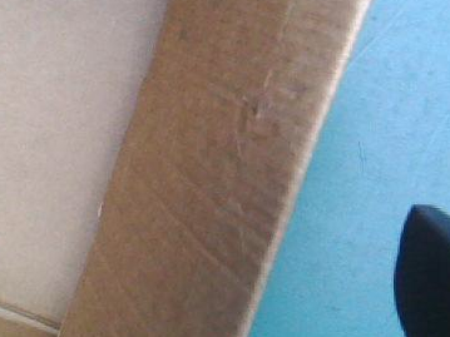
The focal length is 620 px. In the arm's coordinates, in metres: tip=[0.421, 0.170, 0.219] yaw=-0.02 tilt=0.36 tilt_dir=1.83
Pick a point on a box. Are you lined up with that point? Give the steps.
Box: pixel (84, 24)
Where the gripper would land: (208, 193)
Offset right in the picture ≈ -0.058 m
Offset up in the picture ≈ 0.053 m
Picture right, in the arm's axes = (cos(yaw), sin(yaw)) = (cos(-0.02), sin(-0.02)) = (1.000, -0.020)
Picture up, in the arm's axes = (-sin(yaw), cos(yaw)) = (0.020, 1.000)
Move = offset right * picture right + offset up * picture up = -0.058 * (1.000, -0.020) + 0.053 * (0.020, 1.000) = (-0.057, 0.054) m
Goal = tip + move = (0.421, 0.170) + (-0.057, 0.054) = (0.364, 0.224) m
Length of the move = sqrt((-0.057)^2 + 0.054^2) = 0.079 m
Lined up (within 0.02 m)? 0.079 >= 0.02, so no
